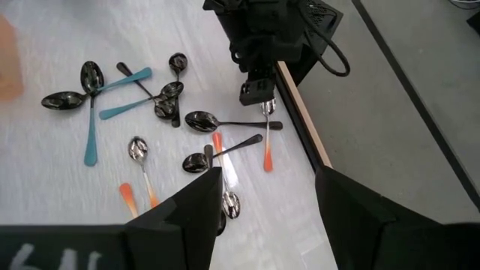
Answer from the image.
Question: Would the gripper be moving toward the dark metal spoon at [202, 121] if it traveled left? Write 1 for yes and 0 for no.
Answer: 1

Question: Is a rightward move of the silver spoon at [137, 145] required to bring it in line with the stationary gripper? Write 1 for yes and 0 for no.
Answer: 1

